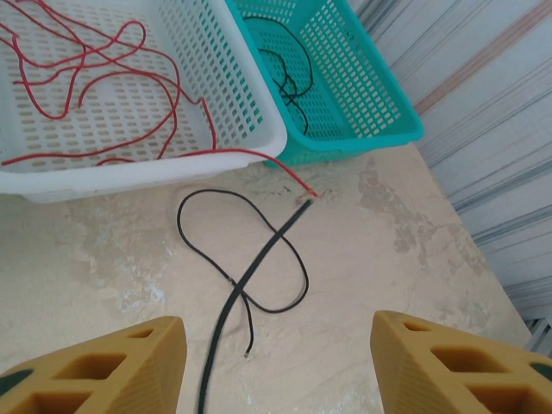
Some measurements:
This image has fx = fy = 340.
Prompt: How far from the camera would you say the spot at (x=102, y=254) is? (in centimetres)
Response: 30.8

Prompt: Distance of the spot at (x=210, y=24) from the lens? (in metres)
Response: 0.398

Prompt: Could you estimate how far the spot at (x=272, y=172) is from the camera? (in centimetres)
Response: 45.7

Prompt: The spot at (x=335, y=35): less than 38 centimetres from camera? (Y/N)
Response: N

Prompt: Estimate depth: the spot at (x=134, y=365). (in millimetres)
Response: 67

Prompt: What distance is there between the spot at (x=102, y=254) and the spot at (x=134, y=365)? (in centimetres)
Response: 27.5

